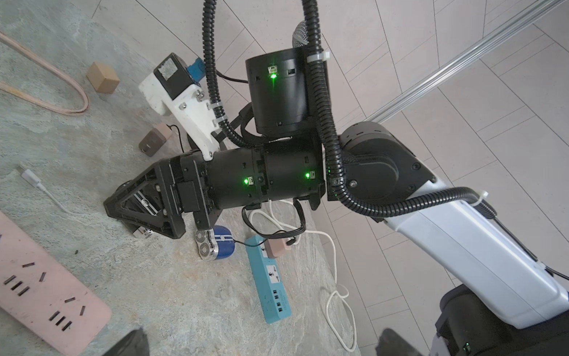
I want to know how far pixel (207, 170) is from pixel (283, 227). (in mm) Format: JSON
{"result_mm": 434}

From the camera, how far is pixel (370, 307) (mm)? Format: JSON
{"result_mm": 783}

Estimate how far from the lens pixel (193, 349) is. (in mm) Format: JSON
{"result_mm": 278}

What is the distance between the camera and pixel (99, 154) (mm)? Format: JSON
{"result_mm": 300}

Is pixel (207, 170) farther from the camera than pixel (283, 227)? Format: JSON
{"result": false}

Say whether pixel (30, 310) is located less than 70 mm from the camera that shot this. Format: JSON
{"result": false}

